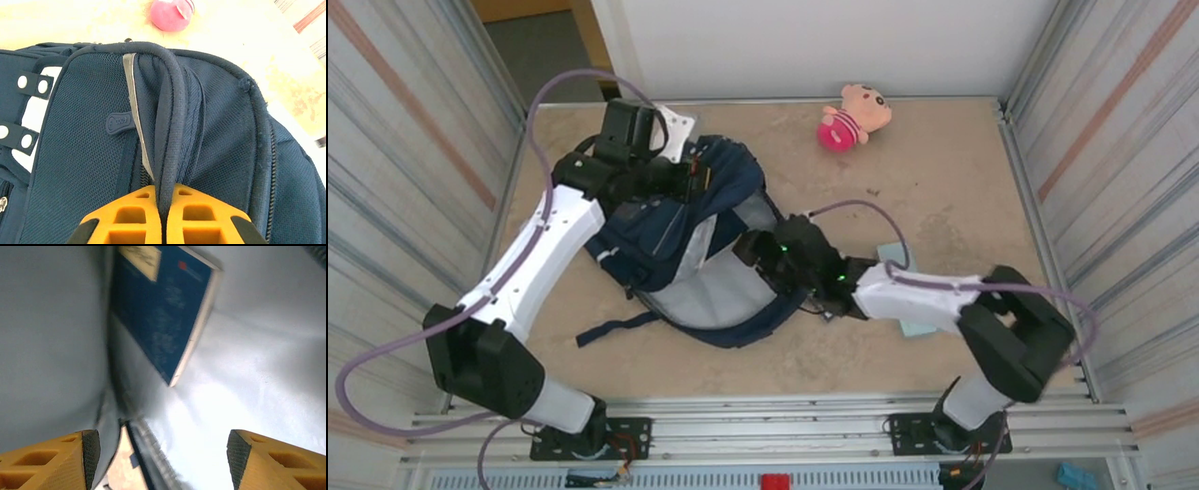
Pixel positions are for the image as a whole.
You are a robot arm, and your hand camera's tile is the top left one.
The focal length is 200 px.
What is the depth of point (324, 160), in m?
0.422
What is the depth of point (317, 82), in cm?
53.8
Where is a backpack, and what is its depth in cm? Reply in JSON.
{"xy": [82, 152], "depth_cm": 12.3}
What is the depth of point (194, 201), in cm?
7.2
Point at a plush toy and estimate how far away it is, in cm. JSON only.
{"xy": [172, 11], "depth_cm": 39.3}
